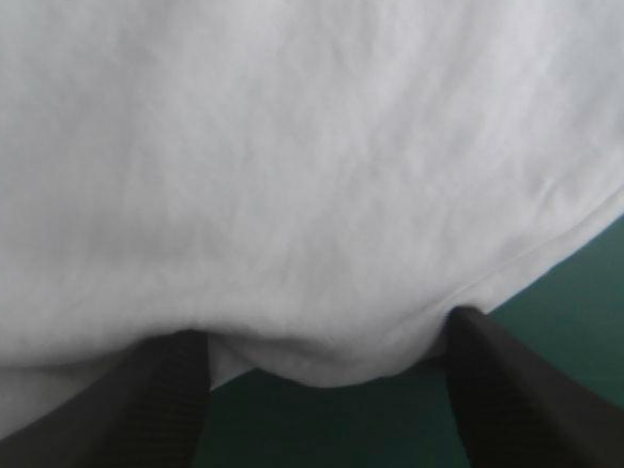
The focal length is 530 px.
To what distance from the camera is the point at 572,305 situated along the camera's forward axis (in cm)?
12.0

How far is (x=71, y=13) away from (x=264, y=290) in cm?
6.4

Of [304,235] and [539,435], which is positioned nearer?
[539,435]

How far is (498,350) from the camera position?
0.096 metres

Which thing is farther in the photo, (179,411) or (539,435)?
(179,411)

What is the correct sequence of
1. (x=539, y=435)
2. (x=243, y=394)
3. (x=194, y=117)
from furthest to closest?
(x=243, y=394) > (x=194, y=117) > (x=539, y=435)

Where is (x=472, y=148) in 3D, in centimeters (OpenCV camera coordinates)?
(3.2, -1.7, 10.6)

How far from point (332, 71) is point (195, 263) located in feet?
0.158

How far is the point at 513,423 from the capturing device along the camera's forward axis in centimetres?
8.7

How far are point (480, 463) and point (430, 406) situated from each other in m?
0.026

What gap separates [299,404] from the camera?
128 mm

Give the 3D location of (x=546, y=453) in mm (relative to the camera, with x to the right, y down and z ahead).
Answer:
(32, 30, 74)

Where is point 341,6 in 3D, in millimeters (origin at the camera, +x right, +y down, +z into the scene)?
(5, -41, 94)

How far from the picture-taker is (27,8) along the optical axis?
9.2 cm

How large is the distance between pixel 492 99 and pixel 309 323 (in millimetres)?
59

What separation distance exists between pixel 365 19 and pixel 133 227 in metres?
0.061

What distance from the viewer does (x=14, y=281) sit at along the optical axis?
10.8 centimetres

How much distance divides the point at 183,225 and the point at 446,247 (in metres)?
0.055

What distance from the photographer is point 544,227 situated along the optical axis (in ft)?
0.370

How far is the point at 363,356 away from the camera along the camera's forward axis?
0.120m

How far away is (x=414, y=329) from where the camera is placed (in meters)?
0.120

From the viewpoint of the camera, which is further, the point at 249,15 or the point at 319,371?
the point at 319,371

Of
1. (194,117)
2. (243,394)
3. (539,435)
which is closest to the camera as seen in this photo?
(539,435)
